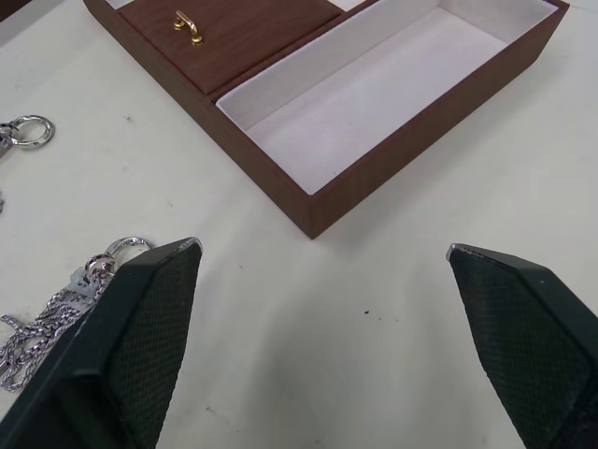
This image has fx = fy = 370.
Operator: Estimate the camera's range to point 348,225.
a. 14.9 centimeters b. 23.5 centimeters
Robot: a
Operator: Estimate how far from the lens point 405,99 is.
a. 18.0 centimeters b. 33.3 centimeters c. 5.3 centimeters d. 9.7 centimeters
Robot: a
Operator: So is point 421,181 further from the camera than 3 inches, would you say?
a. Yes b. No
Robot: a
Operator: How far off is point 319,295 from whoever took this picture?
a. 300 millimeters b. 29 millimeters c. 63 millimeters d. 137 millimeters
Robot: d
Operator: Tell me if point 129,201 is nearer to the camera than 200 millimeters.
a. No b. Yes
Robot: b
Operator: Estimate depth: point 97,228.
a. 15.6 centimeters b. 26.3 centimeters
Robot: a
